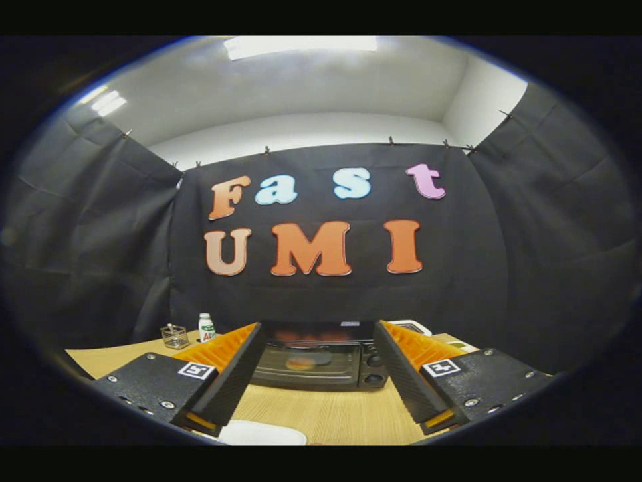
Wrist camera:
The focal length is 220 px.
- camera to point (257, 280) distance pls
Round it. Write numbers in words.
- one hundred six centimetres
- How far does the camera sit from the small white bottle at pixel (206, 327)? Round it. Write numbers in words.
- sixty-two centimetres
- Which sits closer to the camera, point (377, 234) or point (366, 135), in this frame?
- point (377, 234)
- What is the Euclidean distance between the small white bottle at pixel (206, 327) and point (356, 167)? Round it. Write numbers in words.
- one hundred twelve centimetres
